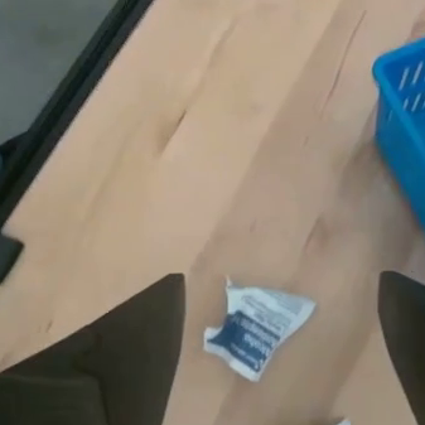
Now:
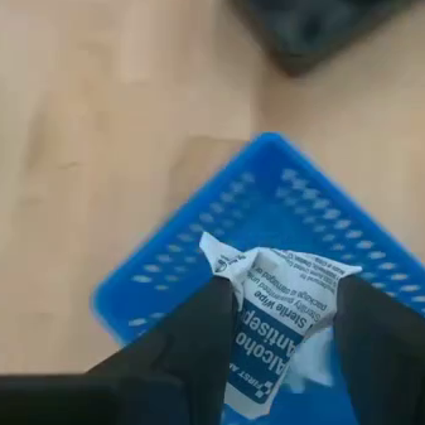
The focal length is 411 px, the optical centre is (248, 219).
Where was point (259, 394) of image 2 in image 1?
moved
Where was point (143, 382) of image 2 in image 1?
on the gripper
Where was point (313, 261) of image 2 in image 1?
moved
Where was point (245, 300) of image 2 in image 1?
moved
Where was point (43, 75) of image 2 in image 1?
out of view
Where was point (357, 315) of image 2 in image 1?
on the gripper
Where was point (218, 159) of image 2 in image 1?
out of view
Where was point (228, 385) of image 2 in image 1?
on the gripper
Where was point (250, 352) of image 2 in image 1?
moved
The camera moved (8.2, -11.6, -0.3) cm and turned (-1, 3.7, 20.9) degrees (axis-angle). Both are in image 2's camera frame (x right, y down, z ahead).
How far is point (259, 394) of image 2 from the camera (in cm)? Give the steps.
Match in image 1: it moved, so can't triangulate
Depth by eye ≈ 10.5 cm
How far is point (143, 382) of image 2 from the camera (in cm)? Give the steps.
Match in image 1: it moves with the camera, so can't triangulate
Depth by eye ≈ 3.8 cm
